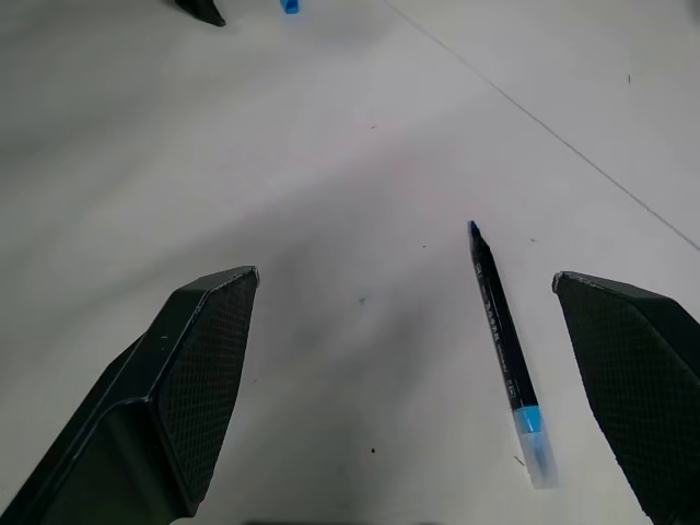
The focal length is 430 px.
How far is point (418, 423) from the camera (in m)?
0.192
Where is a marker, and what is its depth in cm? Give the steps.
Position in the image: (511, 360)
Edges: (478, 229), (546, 487)
Apparent size = √((546 - 478)² + (487 - 229)²) = 267 px
Actual size ≈ 13.7 cm
Distance = focal length × actual size / apparent size = 430 × 13.7 / 267 = 22.1 cm
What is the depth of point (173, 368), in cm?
6.2
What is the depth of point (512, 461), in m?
0.188
